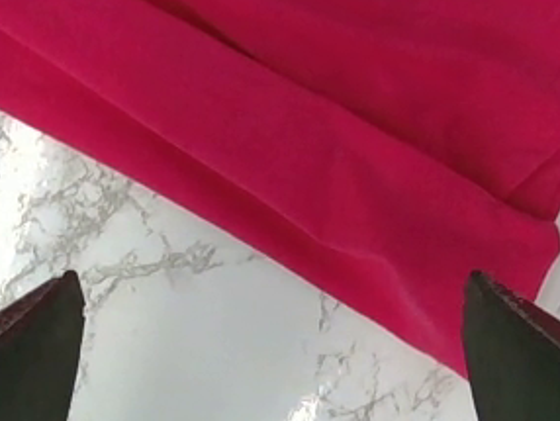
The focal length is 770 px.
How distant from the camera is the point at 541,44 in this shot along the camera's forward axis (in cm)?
30.6

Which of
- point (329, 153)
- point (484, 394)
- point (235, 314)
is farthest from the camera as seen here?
point (235, 314)

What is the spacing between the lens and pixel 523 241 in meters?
0.298

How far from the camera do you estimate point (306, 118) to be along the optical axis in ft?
0.979

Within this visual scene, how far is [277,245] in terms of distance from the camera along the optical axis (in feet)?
1.028

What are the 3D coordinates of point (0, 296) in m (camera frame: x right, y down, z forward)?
(-0.120, 0.037, 0.330)

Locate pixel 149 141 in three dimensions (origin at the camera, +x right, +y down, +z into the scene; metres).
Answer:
(-0.053, -0.028, 0.309)

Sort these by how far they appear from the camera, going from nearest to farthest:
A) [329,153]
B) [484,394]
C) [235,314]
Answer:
[484,394], [329,153], [235,314]

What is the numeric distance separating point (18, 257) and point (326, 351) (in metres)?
0.137

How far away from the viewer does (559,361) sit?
10.0 centimetres

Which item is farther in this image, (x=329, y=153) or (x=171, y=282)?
(x=171, y=282)

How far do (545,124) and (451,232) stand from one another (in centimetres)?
6.1

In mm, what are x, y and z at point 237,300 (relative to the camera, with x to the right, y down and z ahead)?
(-18, 38, 324)

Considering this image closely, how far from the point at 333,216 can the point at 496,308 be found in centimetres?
17.0

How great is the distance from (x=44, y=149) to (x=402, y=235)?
0.154 meters

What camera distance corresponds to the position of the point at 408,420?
324mm

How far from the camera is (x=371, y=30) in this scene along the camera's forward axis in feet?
1.003

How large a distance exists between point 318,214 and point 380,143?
37mm

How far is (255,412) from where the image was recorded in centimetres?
32.8

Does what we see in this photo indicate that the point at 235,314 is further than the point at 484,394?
Yes

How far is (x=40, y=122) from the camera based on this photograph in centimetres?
31.2

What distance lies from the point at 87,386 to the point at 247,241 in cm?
9.6
